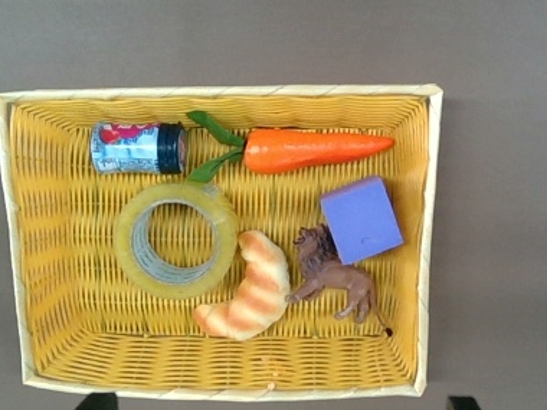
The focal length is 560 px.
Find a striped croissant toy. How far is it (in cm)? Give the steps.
Location: (258, 304)
Edges: (224, 336), (278, 247)
Apparent size = sqrt((278 - 224)^2 + (336 - 247)^2) = 104 px
Physical size ≈ 10.5 cm
Depth = focal length * physical size / apparent size = 560 * 10.5 / 104 = 56.5 cm
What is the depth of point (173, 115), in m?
0.515
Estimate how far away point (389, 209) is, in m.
0.497
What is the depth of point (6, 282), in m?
0.575
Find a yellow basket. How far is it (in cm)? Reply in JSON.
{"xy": [95, 334], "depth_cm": 58.1}
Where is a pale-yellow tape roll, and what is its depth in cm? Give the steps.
Location: (172, 282)
Edges: (114, 240), (235, 240)
Apparent size = 235 - 114 = 121 px
Physical size ≈ 11.1 cm
Depth = focal length * physical size / apparent size = 560 * 11.1 / 121 = 51.4 cm
